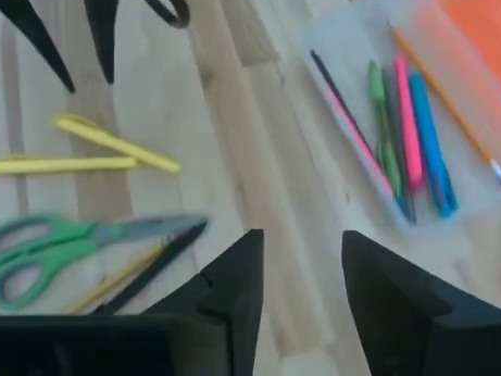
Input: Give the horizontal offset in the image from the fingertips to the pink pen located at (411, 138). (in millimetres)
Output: Right by 108 millimetres.
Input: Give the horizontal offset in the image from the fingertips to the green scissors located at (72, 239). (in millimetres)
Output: Left by 175 millimetres.
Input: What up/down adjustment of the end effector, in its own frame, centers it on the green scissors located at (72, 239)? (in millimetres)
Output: Down by 91 millimetres.
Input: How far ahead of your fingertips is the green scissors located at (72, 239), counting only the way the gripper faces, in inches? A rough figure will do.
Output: 6 inches.
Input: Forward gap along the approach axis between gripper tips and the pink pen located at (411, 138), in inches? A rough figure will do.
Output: 8 inches.
